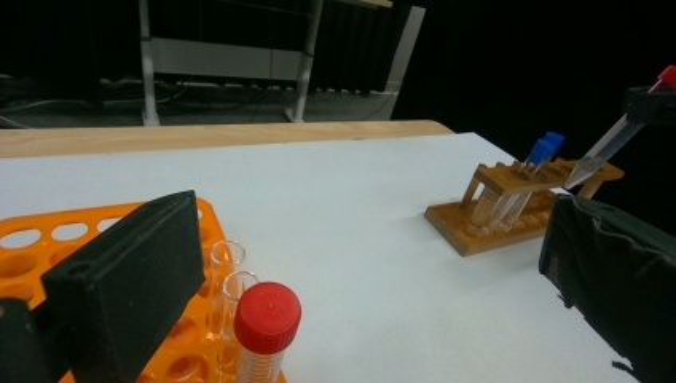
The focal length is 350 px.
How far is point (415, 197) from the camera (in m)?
0.43
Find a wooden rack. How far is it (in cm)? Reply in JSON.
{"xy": [448, 216], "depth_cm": 37.8}
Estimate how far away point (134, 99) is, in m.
1.77
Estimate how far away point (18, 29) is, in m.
1.38
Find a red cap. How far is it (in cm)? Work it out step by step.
Pixel: (267, 323)
Endpoints: (256, 351), (278, 283)
Apparent size = √((278 - 256)² + (351 - 283)²) = 71 px
Actual size ≈ 2.2 cm
Distance from the camera = focal length · actual size / apparent size = 350 · 2.2 / 71 = 10.8 cm
